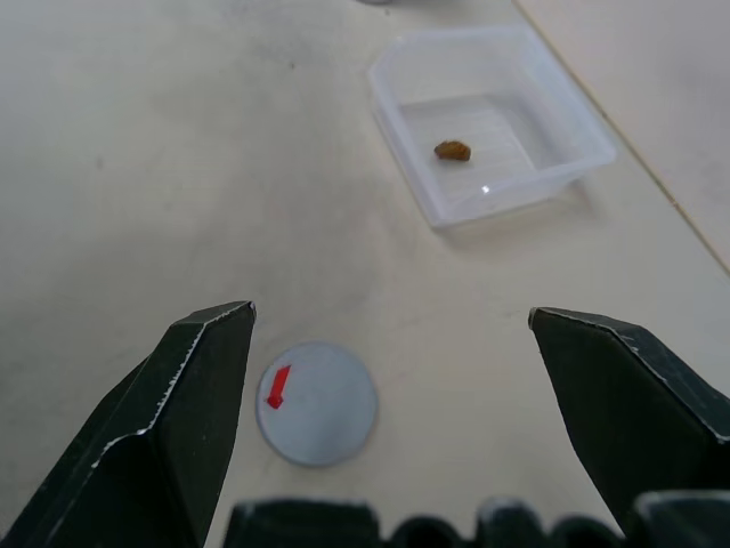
<question>how much deeper in the frame is the point at column 274, row 79 than the point at column 277, row 461
Measure in centimetres. Number only.</question>
<answer>8.4</answer>
<question>Tell which is farther away: the point at column 708, row 164 or the point at column 345, row 139.</question>
<answer>point at column 708, row 164</answer>
<question>Depth to the point at column 608, row 341, please. Measure in centimetres. Number only.</question>
<answer>7.5</answer>
<question>Where along the depth axis is the point at column 256, row 196, counting from the camera (centimetres)? Number only.</question>
<answer>22.1</answer>
<question>What's the range from the camera to the point at column 398, row 203 (centimetres)? Number only.</question>
<answer>24.2</answer>
<question>what is distance between the point at column 608, row 341 and the point at column 277, row 461
Measure in centimetres. Number only.</question>
<answer>13.6</answer>
<question>Measure the point at column 274, row 79 to the point at column 256, row 196, straight line. Measure in centimetres. Number only.</question>
<answer>8.2</answer>
<question>How far off is the point at column 708, row 164 from the point at column 398, row 203 (centimetres)? Number only.</question>
<answer>26.4</answer>
